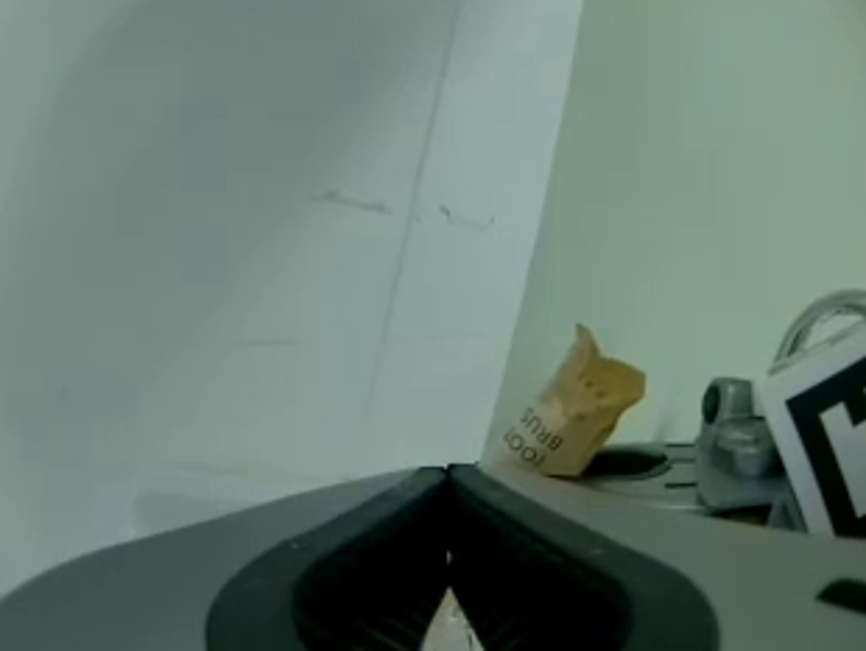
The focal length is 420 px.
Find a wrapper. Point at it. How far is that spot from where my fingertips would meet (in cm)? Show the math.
Where the fingertips would meet: pixel (478, 470), depth ≈ 11.0 cm
Wrapper: pixel (576, 398), depth ≈ 15.1 cm
Forward = object depth − fingertip depth = 15.1 − 11.0 = 4.1 cm
Right of the fingertips ≈ 4.0 cm
Down from the fingertips ≈ -0.8 cm
Distance = √(forward² + right² + down²) = √(4.1² + 4.0² + (-0.8)²) = 5.8 cm
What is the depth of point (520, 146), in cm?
28.1
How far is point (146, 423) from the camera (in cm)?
22.4
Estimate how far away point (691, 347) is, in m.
0.580
